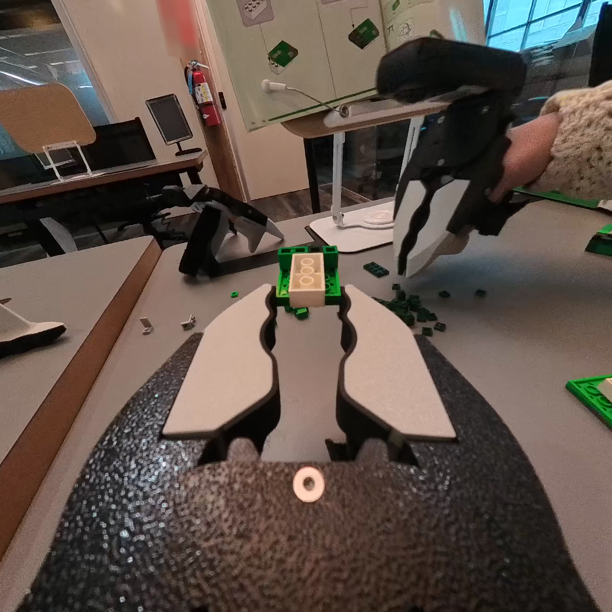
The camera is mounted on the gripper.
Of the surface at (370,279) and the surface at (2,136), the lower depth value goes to the surface at (370,279).
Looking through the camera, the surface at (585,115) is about 195 mm away.
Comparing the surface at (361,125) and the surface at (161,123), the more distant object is the surface at (161,123).
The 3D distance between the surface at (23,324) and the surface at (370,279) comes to 350 mm.
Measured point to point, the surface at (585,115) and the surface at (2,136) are 4660 mm apart.
